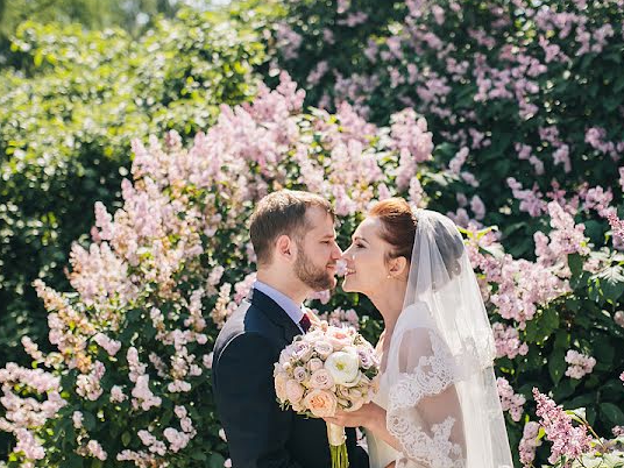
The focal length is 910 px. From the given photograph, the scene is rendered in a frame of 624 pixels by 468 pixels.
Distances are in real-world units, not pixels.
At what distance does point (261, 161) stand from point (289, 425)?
224 cm

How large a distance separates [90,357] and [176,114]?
2700mm

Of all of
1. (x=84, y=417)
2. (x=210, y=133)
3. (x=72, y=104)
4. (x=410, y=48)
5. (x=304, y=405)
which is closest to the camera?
(x=304, y=405)

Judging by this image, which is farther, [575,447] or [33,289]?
[33,289]

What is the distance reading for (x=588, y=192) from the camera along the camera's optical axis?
510 centimetres

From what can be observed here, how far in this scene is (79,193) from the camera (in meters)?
7.17

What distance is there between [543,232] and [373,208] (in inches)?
72.7

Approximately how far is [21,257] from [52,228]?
1.39 ft

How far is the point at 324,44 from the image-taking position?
775 cm

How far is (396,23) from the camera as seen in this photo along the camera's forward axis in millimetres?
7601

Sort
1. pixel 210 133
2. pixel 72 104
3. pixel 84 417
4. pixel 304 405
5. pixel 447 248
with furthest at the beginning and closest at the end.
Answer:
pixel 72 104 > pixel 210 133 > pixel 84 417 > pixel 447 248 > pixel 304 405

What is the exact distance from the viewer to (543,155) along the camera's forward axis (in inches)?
231

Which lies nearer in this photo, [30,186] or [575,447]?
[575,447]

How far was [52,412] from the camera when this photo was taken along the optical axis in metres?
4.55

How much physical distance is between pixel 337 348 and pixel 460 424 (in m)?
0.58

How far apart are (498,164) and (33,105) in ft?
14.2

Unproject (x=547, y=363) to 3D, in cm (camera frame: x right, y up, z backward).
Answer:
(115, -63, -437)

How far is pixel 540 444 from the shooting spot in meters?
4.10

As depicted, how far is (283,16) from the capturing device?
26.1 feet

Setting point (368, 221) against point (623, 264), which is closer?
point (368, 221)

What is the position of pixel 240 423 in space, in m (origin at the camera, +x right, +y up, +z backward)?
(-0.24, -0.65, -3.09)

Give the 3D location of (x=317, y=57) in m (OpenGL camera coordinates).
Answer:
(0.05, 1.49, -7.76)

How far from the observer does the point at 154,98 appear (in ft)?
25.6
